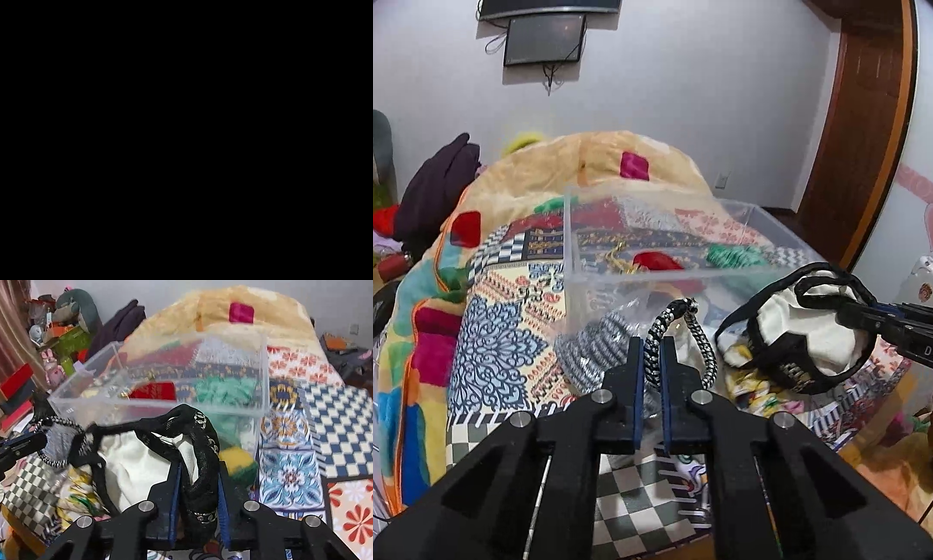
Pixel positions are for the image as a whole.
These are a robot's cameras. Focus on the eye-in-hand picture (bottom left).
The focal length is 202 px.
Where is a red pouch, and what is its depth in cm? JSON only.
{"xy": [154, 391], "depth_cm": 27.9}
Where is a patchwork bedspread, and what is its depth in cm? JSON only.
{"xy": [347, 411], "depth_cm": 21.8}
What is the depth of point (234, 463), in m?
0.150
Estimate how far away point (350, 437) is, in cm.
18.9
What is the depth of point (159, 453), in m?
0.124
